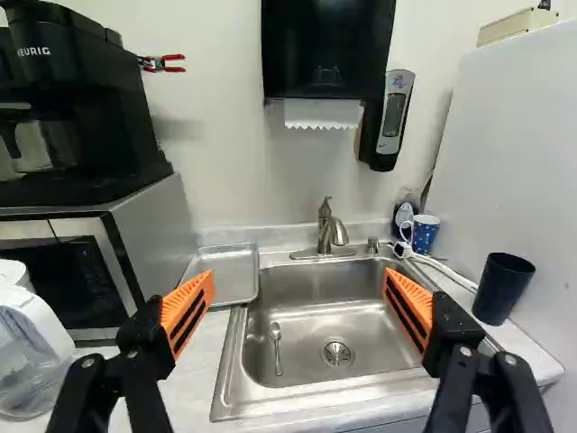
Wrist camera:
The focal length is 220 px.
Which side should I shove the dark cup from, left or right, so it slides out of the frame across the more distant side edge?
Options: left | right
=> right
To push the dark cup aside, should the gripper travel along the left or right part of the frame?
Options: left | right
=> right
